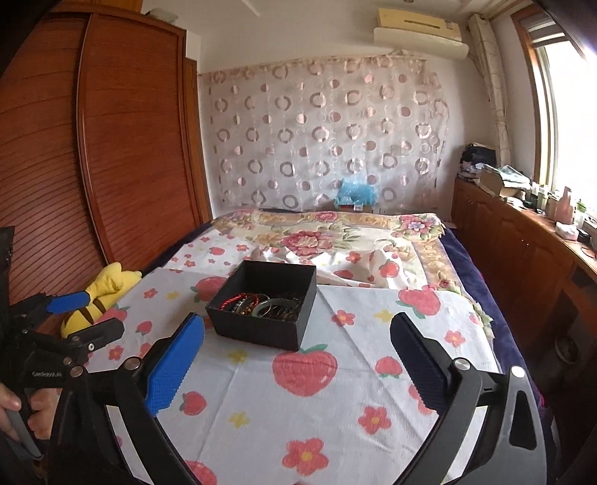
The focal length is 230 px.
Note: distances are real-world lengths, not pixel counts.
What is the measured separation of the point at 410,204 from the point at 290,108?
1406 millimetres

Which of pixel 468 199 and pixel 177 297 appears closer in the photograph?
pixel 177 297

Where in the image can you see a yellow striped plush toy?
(98, 294)

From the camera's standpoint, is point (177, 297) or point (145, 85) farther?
point (145, 85)

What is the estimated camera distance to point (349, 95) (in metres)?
1.62

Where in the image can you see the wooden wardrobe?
(111, 149)

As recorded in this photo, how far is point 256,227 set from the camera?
1.37 m

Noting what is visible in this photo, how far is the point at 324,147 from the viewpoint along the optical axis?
1.90 m

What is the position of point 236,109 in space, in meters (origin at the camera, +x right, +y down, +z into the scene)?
(-0.586, -1.356, 1.846)

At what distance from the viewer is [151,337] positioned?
0.976ft

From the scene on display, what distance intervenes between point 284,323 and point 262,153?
2053 millimetres

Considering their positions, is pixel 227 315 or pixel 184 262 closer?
pixel 227 315

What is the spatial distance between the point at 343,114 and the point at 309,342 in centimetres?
197.6

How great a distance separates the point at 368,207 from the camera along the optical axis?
1879mm

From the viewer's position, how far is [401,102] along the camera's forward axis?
1.53 metres

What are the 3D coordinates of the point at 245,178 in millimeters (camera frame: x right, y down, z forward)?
(-519, -729, 2167)

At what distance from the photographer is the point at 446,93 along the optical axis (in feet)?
4.46

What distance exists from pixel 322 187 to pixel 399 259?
1.38 m

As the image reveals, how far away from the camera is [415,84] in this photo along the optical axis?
55.12 inches

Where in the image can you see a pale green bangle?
(261, 307)
